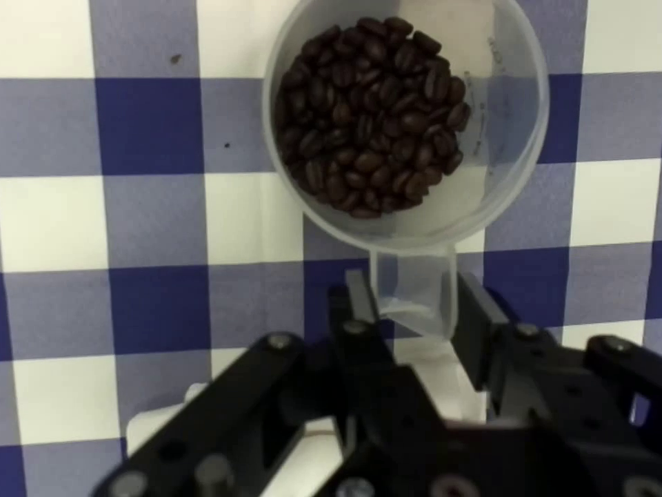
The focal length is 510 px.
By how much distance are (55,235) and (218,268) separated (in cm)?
7.2

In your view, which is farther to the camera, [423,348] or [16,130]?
[423,348]

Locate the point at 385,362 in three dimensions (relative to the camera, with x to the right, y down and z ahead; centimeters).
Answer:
(1.2, 2.6, 11.5)

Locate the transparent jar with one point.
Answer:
[505,130]

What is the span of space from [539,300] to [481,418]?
6.5 centimetres

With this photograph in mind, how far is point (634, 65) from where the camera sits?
0.242 metres

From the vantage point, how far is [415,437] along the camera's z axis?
87mm

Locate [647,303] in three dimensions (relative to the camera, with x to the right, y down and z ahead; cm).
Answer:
(16.1, 2.8, 26.3)

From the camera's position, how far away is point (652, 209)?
25.4 cm

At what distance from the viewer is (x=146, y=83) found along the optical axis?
215 millimetres

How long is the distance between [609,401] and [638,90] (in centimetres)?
20.0

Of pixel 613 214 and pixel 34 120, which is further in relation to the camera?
pixel 613 214

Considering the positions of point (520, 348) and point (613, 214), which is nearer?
point (520, 348)

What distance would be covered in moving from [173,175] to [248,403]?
0.484ft

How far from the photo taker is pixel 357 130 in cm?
17.8

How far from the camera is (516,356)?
0.119 m

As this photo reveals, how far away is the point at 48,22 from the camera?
0.675 feet

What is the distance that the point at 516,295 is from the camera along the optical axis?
252 millimetres
